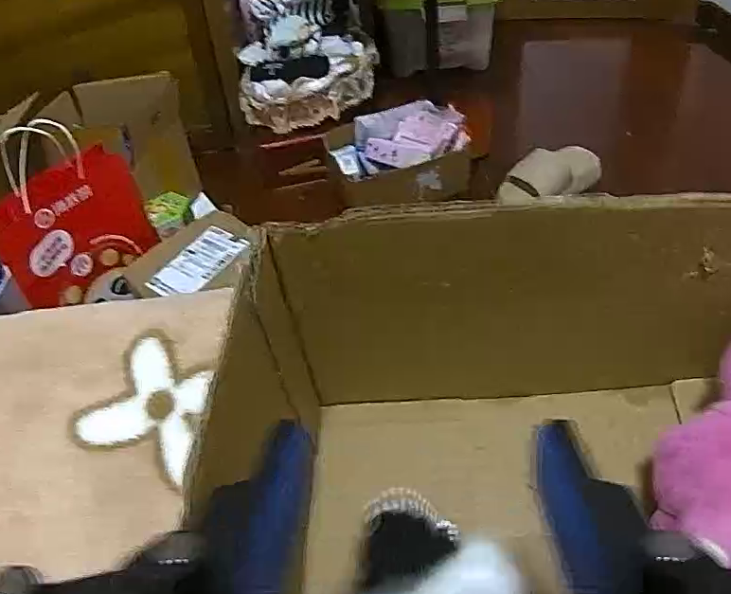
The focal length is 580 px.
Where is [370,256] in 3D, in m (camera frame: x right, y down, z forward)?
(0.002, -0.014, 0.201)

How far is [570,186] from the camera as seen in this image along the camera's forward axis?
979 millimetres

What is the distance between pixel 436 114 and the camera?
40.53 inches

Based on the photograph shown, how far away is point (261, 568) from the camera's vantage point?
8.6 cm

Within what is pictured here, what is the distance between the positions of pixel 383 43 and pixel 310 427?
1.29m

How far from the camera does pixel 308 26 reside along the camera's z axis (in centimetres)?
105.5

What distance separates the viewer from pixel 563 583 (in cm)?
19.5

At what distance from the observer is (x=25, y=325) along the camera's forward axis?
329 mm

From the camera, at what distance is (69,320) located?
0.33m

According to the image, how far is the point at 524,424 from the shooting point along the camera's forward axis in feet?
0.81

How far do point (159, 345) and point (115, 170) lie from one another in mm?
560

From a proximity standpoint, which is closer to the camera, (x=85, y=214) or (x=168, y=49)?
(x=85, y=214)

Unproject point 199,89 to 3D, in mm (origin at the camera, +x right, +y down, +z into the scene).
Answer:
(-358, -433, 1150)

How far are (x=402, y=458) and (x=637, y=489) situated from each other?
0.10m

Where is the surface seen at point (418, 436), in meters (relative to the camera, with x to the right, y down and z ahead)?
(0.023, 0.061, 0.251)

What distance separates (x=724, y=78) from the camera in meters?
1.41

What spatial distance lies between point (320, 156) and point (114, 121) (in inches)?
15.70

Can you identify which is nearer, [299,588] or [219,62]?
[299,588]

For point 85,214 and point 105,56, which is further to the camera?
point 105,56

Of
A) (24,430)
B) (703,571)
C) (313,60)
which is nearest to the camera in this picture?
(703,571)

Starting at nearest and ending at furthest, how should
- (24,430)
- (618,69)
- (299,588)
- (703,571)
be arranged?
(703,571) → (299,588) → (24,430) → (618,69)

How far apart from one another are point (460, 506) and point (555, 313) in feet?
0.28

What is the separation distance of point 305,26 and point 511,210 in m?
1.01
